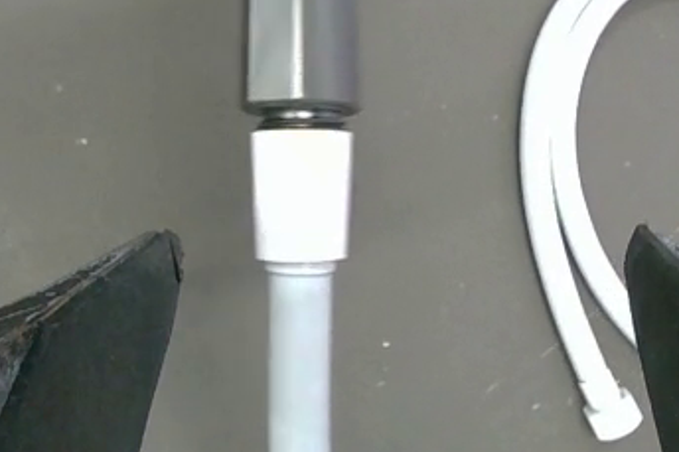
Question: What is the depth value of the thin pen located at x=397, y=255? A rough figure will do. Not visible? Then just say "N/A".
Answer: N/A

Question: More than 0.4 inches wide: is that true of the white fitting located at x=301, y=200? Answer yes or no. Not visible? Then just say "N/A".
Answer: Yes.

